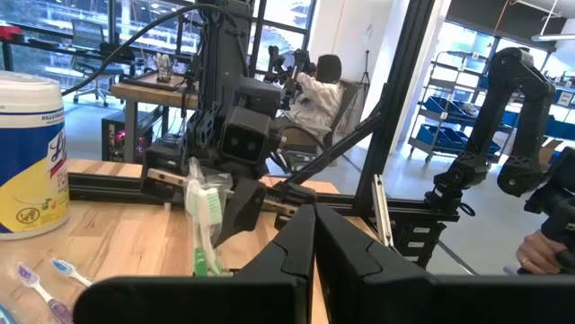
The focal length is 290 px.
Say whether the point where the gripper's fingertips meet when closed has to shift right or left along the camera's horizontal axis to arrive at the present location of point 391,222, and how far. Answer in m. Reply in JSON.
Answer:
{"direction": "right", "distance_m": 0.233}

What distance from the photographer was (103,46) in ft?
11.73

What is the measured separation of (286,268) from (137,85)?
2.03 metres

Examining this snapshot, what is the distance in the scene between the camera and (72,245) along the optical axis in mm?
410

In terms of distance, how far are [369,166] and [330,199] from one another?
12.0cm

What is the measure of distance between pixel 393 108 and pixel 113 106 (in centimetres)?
420.0

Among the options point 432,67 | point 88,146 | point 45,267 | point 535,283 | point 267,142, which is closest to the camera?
point 535,283

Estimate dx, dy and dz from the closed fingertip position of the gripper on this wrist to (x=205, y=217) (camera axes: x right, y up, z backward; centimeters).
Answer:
(-8.2, -2.6, -13.8)

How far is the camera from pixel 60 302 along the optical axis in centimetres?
32.0

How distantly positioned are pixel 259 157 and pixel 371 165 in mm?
388

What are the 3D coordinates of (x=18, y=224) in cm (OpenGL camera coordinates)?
(-36.5, -8.0, -38.8)

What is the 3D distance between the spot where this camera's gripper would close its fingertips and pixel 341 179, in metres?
3.29

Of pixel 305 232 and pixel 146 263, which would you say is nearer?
pixel 305 232

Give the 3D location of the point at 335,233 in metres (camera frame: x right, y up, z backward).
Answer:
(0.013, -0.019, -0.082)

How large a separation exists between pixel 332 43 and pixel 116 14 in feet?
9.58

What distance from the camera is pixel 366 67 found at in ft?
14.76

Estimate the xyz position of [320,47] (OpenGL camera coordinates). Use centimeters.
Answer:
(46.9, 178.0, -440.5)

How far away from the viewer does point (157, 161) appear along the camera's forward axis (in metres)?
0.30

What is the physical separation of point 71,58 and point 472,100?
18.765 feet

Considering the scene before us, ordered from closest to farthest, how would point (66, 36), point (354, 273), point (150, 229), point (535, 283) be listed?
1. point (535, 283)
2. point (354, 273)
3. point (150, 229)
4. point (66, 36)

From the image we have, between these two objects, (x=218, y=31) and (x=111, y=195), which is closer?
(x=218, y=31)

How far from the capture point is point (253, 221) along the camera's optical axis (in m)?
0.30

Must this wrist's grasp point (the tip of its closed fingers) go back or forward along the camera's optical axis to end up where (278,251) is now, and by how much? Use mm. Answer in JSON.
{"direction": "back", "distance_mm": 39}

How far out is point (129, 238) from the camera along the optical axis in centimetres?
45.0

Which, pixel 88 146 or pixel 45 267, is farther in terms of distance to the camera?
pixel 88 146

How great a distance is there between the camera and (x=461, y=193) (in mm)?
728

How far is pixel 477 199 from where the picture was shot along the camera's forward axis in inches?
149.47
